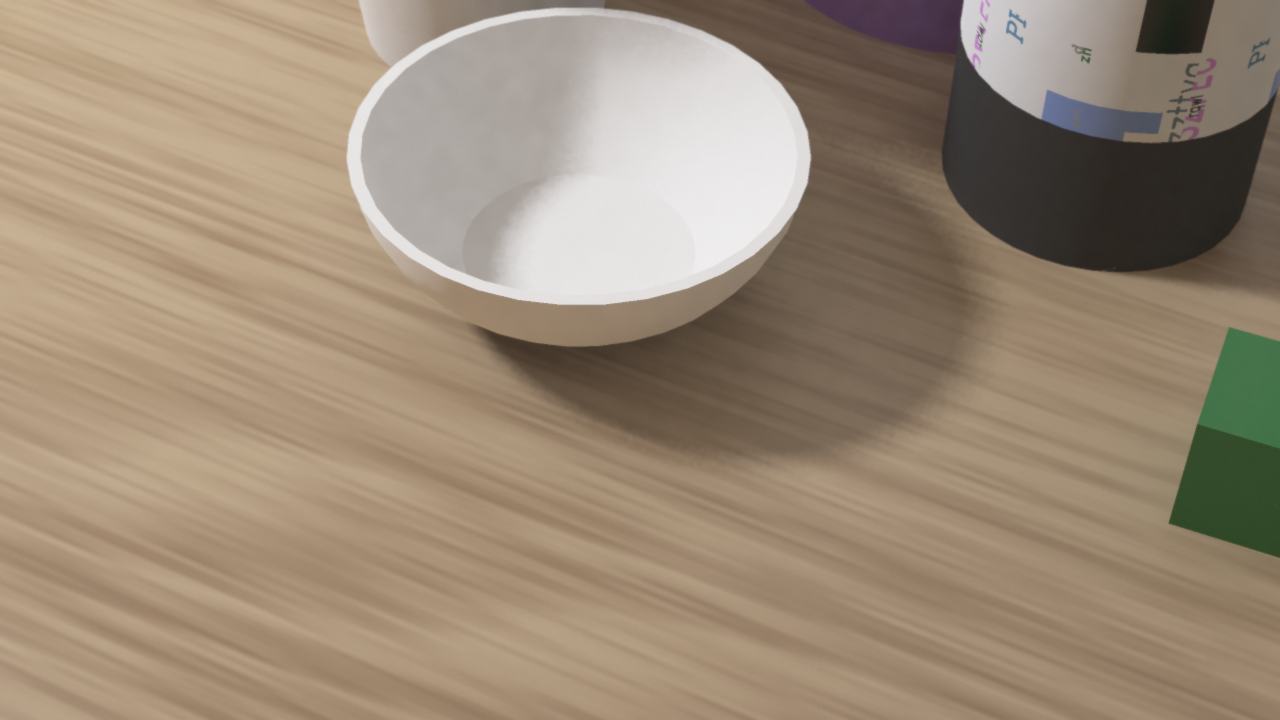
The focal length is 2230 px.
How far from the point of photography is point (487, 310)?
0.476m

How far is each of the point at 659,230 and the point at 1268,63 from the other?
0.475 ft

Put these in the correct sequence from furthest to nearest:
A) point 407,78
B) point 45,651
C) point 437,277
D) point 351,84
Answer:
point 351,84 > point 407,78 > point 437,277 > point 45,651

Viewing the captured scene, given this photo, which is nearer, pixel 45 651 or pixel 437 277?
pixel 45 651

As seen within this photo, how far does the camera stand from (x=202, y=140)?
55.9 centimetres

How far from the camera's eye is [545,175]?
0.546 meters

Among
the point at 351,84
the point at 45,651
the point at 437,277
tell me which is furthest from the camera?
the point at 351,84

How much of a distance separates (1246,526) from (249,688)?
0.208 m

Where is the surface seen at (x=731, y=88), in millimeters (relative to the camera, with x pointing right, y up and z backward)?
(22, 65, -533)

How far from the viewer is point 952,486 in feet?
1.584

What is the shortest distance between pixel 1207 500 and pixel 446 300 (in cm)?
16.7

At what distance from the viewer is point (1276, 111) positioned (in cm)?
57.7

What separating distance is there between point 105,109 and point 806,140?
0.184 meters

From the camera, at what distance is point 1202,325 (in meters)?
0.520

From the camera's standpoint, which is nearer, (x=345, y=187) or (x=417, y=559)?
(x=417, y=559)

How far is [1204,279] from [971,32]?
3.21 inches

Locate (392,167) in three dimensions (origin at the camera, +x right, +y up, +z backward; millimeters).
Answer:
(-58, 45, -521)

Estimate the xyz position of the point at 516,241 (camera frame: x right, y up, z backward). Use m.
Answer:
(-0.029, 0.028, -0.529)

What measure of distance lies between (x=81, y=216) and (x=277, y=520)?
112 mm

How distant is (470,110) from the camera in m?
0.540

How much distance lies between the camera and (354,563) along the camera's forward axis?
464 millimetres

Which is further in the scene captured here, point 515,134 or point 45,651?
point 515,134

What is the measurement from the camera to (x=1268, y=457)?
0.453 m
